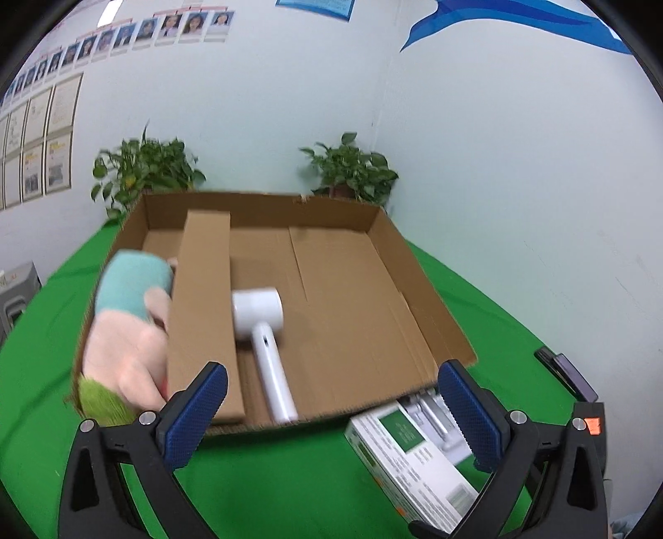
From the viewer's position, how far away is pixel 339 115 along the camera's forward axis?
101.7 cm

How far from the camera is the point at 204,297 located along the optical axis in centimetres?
24.4

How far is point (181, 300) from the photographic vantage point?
9.02 inches

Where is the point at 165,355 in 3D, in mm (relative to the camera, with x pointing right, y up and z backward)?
(-146, -67, -187)

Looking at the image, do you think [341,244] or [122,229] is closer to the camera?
[122,229]

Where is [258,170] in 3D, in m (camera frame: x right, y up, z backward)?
(-0.326, 0.508, -1.069)

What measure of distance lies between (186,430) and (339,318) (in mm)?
314

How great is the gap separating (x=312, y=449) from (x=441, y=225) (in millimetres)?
813

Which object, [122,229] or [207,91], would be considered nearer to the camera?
[122,229]

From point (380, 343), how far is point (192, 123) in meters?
1.124

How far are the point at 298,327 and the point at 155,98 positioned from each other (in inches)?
45.74

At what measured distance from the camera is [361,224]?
52.0 cm

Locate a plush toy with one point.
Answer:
(129,331)

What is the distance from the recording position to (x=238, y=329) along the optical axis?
274mm

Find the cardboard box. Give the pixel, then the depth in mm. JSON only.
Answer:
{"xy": [427, 299], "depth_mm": 389}

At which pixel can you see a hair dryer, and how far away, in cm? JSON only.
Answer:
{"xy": [265, 336], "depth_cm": 27.3}

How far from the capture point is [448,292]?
605 mm

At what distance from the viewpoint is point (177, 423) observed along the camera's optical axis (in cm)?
6.2

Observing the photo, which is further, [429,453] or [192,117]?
[192,117]

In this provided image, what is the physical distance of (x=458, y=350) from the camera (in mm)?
324
